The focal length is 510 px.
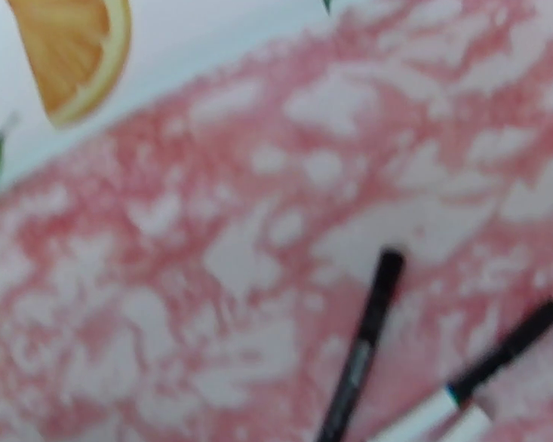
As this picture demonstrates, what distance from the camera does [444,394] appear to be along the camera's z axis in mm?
256

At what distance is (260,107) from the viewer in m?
0.463

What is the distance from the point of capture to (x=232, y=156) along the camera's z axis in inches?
17.61

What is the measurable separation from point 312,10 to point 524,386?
420mm

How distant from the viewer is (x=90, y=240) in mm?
492

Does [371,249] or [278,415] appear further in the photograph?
[371,249]

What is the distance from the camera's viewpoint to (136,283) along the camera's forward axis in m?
0.430

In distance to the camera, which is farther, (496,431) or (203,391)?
(203,391)

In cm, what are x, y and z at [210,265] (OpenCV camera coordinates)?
(-5.2, 3.5, 40.0)

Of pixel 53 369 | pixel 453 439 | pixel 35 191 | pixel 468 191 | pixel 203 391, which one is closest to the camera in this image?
pixel 453 439

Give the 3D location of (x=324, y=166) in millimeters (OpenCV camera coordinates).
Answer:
(38, -43, 393)

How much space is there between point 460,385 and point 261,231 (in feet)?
0.646

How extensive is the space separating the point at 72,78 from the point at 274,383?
1.432ft

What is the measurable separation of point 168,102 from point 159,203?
0.454 ft

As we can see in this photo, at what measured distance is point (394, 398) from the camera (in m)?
0.282

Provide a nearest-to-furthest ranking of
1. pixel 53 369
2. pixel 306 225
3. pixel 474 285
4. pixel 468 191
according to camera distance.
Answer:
1. pixel 474 285
2. pixel 468 191
3. pixel 306 225
4. pixel 53 369

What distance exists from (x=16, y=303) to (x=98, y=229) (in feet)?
0.452

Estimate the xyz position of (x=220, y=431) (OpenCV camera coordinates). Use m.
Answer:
(-0.036, 0.144, 0.324)

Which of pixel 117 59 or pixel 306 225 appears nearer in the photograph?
pixel 306 225

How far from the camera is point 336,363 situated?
311 mm

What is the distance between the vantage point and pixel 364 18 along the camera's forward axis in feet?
1.494

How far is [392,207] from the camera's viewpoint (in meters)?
0.347

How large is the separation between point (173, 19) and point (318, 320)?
35.8cm
